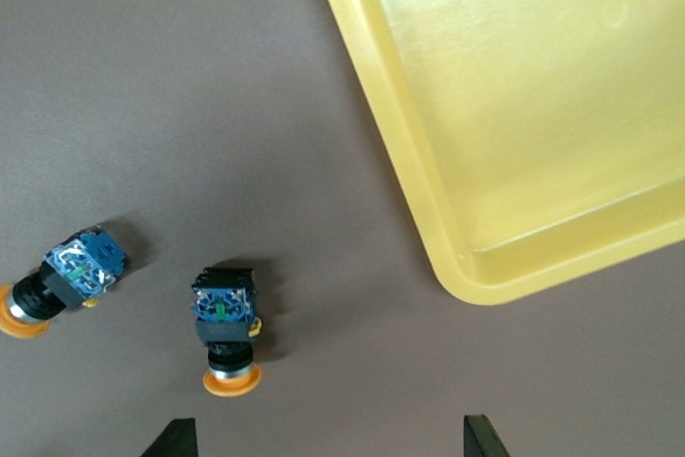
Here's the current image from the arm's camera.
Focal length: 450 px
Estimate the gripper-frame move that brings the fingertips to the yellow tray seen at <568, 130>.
right: 5.2 inches; up: 4.8 inches; forward: 4.4 inches
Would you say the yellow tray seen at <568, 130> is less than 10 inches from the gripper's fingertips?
yes
